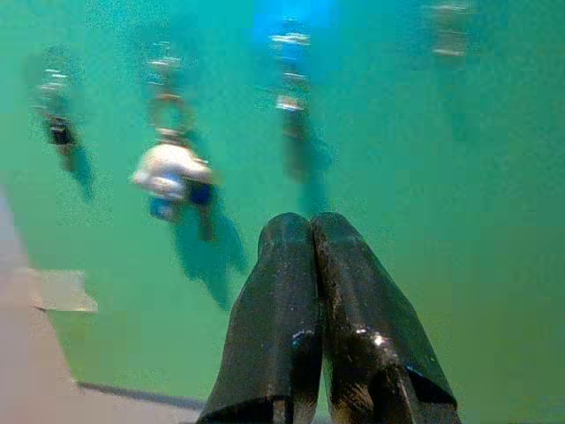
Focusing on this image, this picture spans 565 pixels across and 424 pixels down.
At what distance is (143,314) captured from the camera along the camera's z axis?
0.979 feet

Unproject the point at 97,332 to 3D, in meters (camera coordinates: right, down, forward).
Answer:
(-0.169, 0.114, 0.325)

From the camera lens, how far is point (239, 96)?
8.29 inches

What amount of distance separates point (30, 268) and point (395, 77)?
0.343 meters

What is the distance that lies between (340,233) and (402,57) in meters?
0.139

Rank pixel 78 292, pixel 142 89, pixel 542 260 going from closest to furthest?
pixel 542 260 < pixel 142 89 < pixel 78 292

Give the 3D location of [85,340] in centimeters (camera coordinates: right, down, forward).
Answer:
(-18.6, 12.5, 33.5)

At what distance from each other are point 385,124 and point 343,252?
0.140 meters

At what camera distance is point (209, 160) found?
0.230 m

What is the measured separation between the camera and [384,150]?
0.200 meters

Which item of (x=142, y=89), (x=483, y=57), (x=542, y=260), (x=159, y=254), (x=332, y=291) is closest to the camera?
(x=332, y=291)

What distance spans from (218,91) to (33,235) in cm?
22.0

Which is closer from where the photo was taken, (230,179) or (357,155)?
(357,155)

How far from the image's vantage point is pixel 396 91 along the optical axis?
0.188m

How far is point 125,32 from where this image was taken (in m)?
0.218

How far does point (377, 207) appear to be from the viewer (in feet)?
0.696

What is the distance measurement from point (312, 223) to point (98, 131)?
210mm

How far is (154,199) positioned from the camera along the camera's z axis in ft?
0.749

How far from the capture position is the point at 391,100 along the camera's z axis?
0.624 ft

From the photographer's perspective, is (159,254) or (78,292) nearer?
(159,254)

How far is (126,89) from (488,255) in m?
0.245

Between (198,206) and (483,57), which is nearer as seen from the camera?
(483,57)

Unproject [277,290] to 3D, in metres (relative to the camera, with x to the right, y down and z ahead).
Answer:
(-0.001, 0.015, 0.066)
